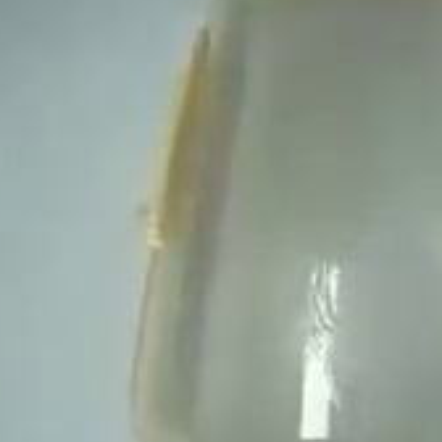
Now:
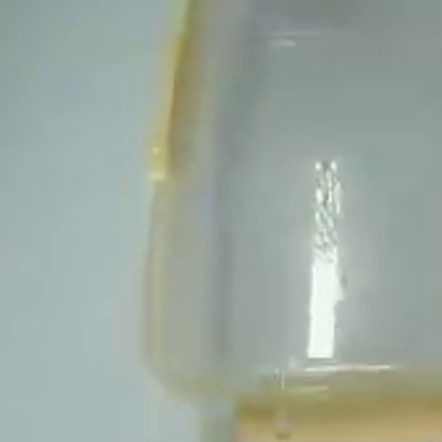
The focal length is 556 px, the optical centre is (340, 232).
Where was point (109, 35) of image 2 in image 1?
out of view
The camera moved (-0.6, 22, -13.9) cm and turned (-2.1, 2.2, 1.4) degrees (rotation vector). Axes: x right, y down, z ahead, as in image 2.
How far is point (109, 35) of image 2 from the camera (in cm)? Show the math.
In image 1: out of view, so can't triangulate
Depth by eye ≈ 25.4 cm
